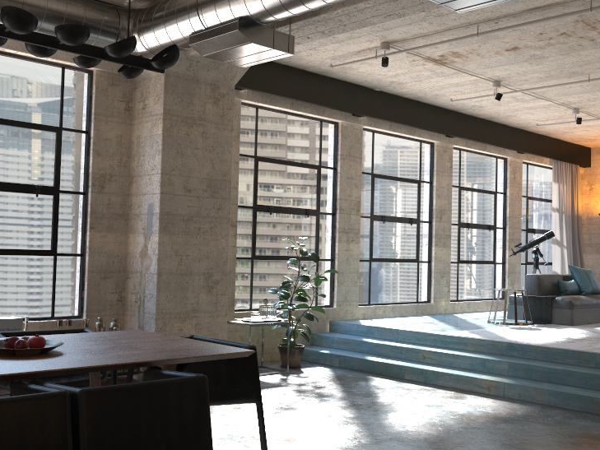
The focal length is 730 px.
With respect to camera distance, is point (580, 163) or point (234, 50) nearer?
point (234, 50)

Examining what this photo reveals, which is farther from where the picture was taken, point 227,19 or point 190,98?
point 190,98

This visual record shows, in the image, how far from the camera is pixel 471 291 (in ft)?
40.6

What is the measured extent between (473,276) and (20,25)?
32.4 ft

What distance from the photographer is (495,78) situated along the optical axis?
9430 mm

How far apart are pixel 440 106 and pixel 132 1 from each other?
5610mm

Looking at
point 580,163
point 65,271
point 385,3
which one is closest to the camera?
point 385,3

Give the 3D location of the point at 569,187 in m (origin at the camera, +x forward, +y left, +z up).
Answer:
(14.42, -5.26, 0.74)

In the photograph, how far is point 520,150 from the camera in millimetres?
12992

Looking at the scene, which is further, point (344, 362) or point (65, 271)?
point (344, 362)

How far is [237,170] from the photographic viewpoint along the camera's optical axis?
8.69 meters

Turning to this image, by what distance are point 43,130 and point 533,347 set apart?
5460 mm

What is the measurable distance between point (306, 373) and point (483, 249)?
217 inches

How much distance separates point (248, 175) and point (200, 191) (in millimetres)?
1398

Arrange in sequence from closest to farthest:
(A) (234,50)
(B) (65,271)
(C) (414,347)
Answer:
(A) (234,50) < (B) (65,271) < (C) (414,347)

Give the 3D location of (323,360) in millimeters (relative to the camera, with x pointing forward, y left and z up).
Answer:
(8891, -278, -1650)

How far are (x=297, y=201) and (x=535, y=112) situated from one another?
449 centimetres

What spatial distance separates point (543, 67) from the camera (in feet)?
28.9

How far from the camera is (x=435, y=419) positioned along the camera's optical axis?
6.13m

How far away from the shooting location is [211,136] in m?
7.70

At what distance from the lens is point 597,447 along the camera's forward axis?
17.7ft

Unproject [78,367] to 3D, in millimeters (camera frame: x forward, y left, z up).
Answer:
(3587, 1096, -705)

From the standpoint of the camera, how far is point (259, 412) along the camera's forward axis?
15.8ft
